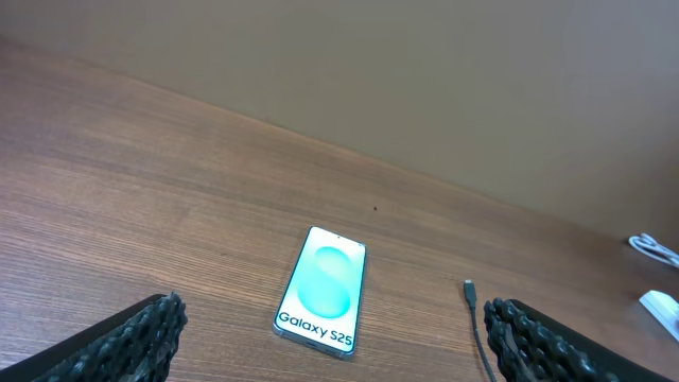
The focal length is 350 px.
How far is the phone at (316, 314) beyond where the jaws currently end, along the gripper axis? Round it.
Something like 0.15 m.
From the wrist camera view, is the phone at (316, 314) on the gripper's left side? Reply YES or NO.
YES
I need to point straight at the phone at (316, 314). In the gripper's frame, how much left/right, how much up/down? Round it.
Move 0.02 m left and 0.15 m down.
